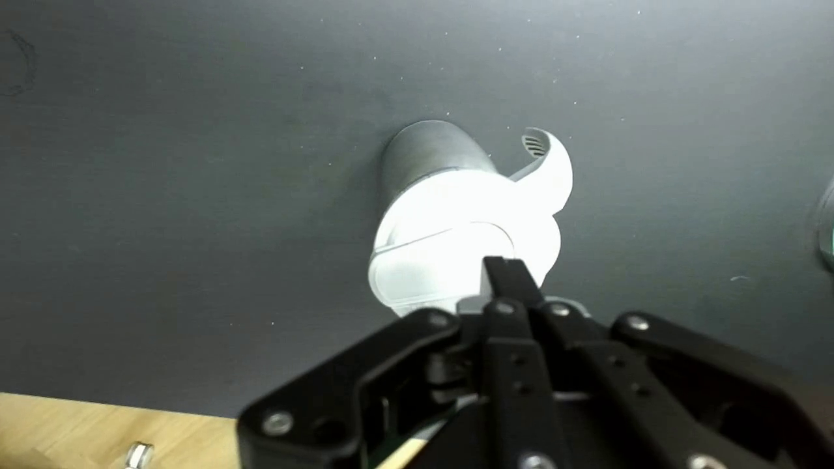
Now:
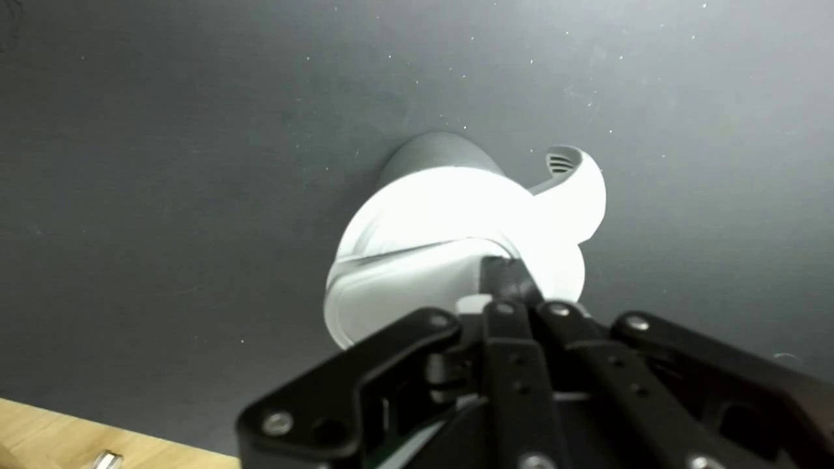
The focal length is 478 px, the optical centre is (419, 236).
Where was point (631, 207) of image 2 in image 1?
[598, 167]
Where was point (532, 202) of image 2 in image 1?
[515, 190]
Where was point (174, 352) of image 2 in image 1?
[213, 340]
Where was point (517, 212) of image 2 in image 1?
[505, 199]
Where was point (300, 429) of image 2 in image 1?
on the gripper
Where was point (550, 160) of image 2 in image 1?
[525, 140]
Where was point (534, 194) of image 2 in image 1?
[515, 181]
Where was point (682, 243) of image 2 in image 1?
[645, 193]
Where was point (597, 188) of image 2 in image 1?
[565, 170]
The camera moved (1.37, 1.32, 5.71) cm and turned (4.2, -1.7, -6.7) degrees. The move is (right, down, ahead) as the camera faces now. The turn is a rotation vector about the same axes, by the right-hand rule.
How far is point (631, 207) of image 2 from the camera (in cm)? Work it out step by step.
Same point in image 1: (598, 167)
Lens distortion: small
Corrected for the turn = (598, 167) rotated by (-4.2, 1.7, 6.7) degrees = (618, 224)
Parallax in y = 224 - 207 = 17 px
Pixels from centre = 224 - 236 = -12 px
Depth = (focal length * move down - pixels from centre * move ahead) / parallax = (478 * 1.32 - (-12) * 5.71) / 17 = (630.96 - (-68.52)) / 17 = 699.48 / 17 = 41.1 cm
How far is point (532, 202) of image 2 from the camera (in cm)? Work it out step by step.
Same point in image 1: (515, 190)
Lens distortion: small
Corrected for the turn = (515, 190) rotated by (-4.2, 1.7, 6.7) degrees = (532, 237)
Parallax in y = 237 - 202 = 35 px
Pixels from centre = 237 - 236 = 1 px
Depth = (focal length * move down - pixels from centre * move ahead) / parallax = (478 * 1.32 - 1 * 5.71) / 35 = (630.96 - 5.71) / 35 = 625.25 / 35 = 17.9 cm
